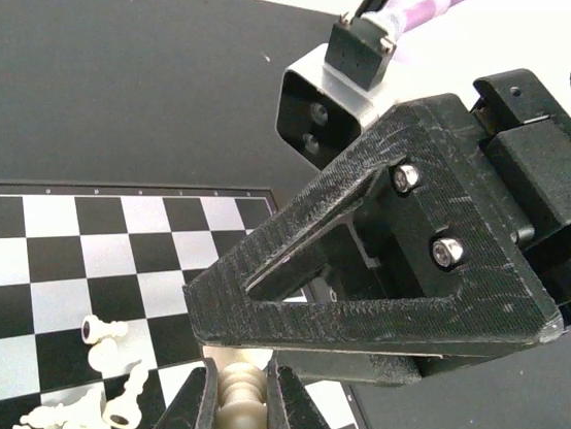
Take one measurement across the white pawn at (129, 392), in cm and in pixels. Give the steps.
True size ~ 3.5 cm
Edges: (118, 428), (139, 363)
Size in the image = sqrt((139 - 118)**2 + (428 - 363)**2) = 68 px
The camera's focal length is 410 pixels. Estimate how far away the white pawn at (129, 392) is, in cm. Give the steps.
Depth = focal length * true size / size in the image = 410 * 3.5 / 68 = 21.1 cm
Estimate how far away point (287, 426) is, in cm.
6.3
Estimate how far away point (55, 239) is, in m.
0.25
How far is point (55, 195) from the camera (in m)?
0.27
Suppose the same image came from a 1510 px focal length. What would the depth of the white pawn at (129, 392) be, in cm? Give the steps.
Depth = focal length * true size / size in the image = 1510 * 3.5 / 68 = 77.7 cm
